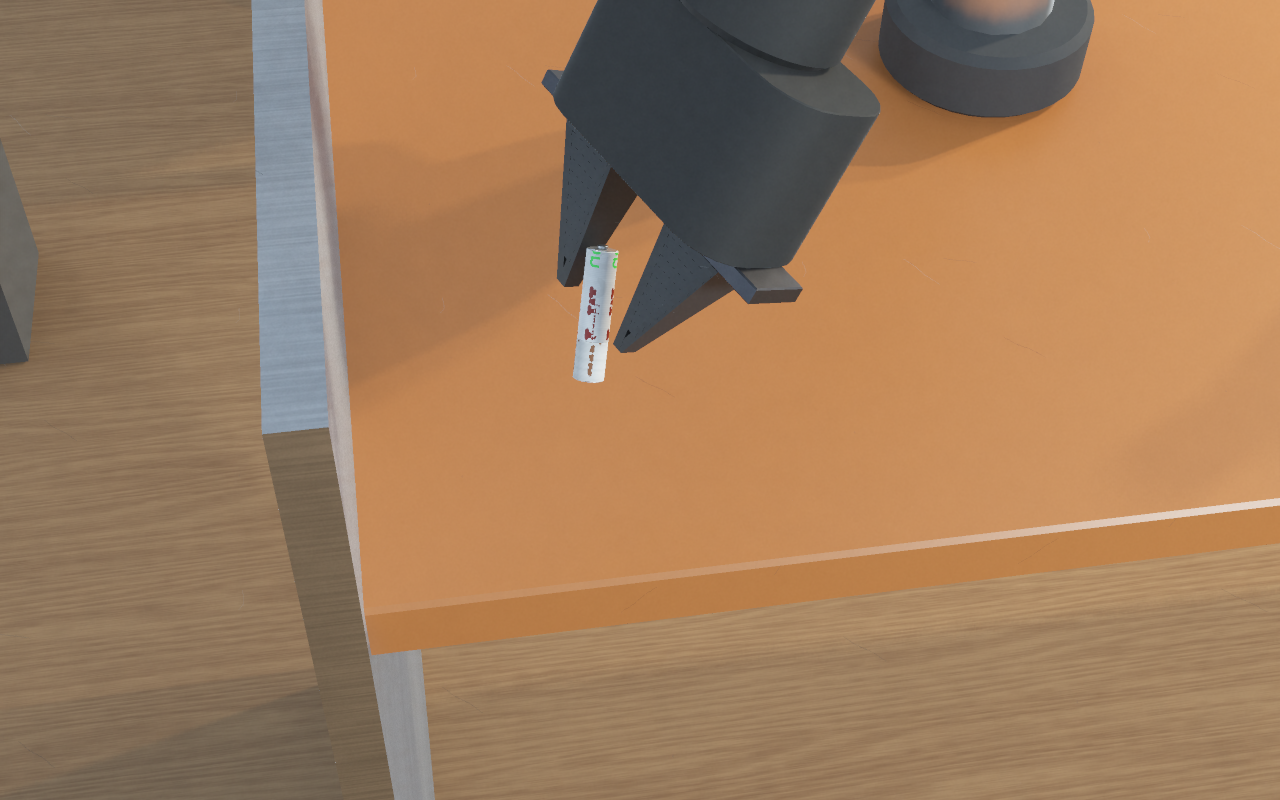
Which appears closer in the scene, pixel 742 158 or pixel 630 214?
pixel 742 158

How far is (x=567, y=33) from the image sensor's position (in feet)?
2.75

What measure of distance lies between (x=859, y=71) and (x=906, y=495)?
257 mm

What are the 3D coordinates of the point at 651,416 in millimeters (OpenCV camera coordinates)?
(5, 7, 679)

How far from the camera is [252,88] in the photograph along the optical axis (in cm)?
210.0

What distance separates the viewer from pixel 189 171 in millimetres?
1999

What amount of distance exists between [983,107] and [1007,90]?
14 millimetres

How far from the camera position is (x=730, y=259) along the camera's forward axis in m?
0.51

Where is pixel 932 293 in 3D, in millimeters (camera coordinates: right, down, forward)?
(124, -45, 727)

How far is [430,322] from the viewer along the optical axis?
0.71 meters

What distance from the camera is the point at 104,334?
182.7 centimetres

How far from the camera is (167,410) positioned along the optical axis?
176.0 centimetres

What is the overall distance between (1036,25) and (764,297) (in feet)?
1.14

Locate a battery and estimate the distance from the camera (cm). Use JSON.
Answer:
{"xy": [595, 314], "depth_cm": 56.4}

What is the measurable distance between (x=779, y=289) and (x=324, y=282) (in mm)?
168

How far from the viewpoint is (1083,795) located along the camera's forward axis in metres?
1.50

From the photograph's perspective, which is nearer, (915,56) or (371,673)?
(371,673)

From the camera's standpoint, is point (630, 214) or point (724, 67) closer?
point (724, 67)
